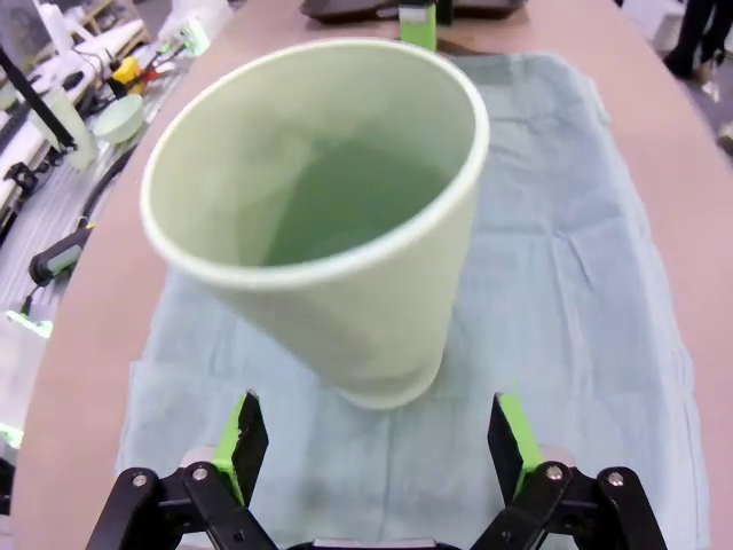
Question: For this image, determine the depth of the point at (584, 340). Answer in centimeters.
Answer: About 20.5 cm.

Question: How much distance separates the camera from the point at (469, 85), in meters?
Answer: 0.092 m, roughly.

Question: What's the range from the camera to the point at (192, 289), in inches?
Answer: I'd say 10.1 in.

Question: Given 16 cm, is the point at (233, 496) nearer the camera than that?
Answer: Yes

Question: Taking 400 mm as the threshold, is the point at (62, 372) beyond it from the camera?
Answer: No

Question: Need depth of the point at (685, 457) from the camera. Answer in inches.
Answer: It's roughly 6.8 in from the lens.

